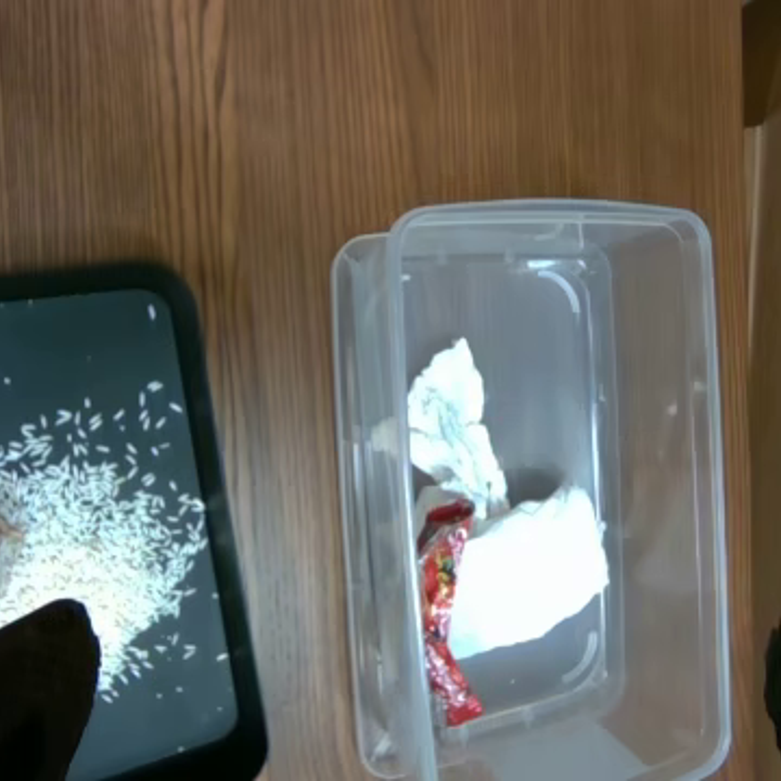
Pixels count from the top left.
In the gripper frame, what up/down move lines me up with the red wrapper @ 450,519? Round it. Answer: Down by 6in
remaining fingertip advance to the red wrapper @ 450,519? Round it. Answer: Approximately 9in
